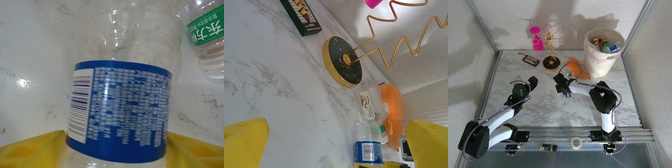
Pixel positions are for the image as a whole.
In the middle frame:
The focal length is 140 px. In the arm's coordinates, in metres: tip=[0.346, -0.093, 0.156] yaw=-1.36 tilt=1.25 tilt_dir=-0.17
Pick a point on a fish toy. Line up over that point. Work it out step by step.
Fish toy: at (392, 105)
Where the gripper would land: (255, 144)
Error right in the picture: about 0.307 m
Error up in the picture: about 0.134 m
Picture right, in the arm's axes = (cos(yaw), sin(yaw)) = (cos(-1.36), sin(-1.36)) = (0.209, -0.978)
Picture up, in the arm's axes = (-sin(yaw), cos(yaw)) = (0.978, 0.209)
Move = error right * picture right + error up * picture up = 0.307 * (0.209, -0.978) + 0.134 * (0.978, 0.209) = (0.195, -0.272) m
New position = tip + move = (0.346, -0.093) + (0.195, -0.272) = (0.541, -0.365) m
Length of the move = sqrt(0.195^2 + (-0.272)^2) = 0.335 m
Lined up before moving (within 0.02 m)? 0.335 >= 0.02, so no
